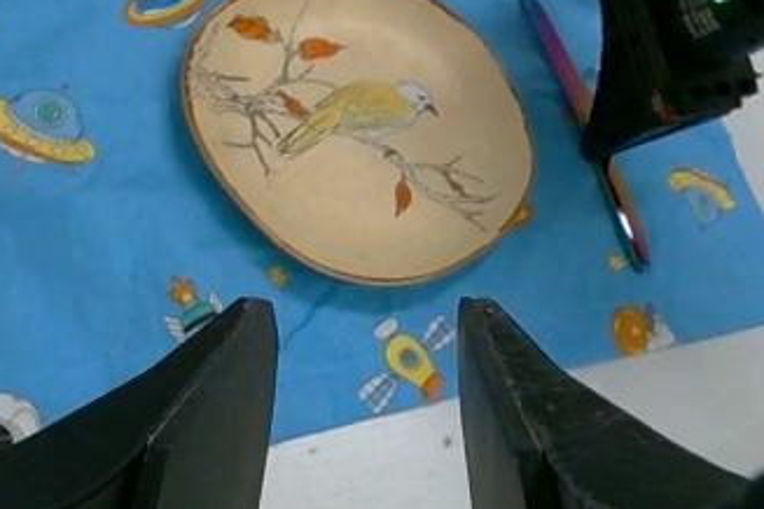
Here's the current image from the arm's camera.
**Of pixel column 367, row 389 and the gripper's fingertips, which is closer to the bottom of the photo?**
Pixel column 367, row 389

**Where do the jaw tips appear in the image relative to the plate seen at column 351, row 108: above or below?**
Below

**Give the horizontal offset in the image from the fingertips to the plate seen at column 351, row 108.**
Left 1.8 centimeters

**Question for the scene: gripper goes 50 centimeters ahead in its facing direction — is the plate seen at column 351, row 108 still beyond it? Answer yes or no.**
No

